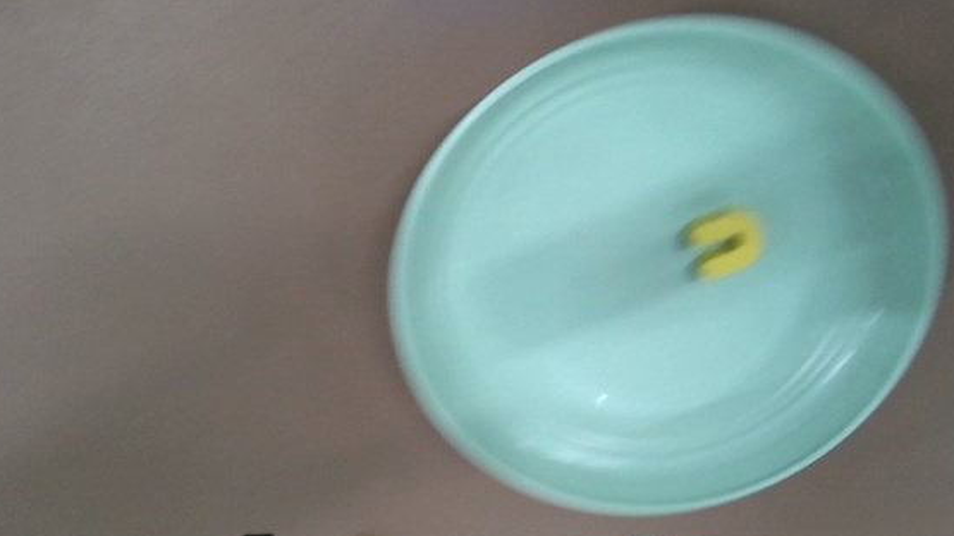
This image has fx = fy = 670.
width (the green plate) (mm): 198
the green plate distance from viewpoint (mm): 284
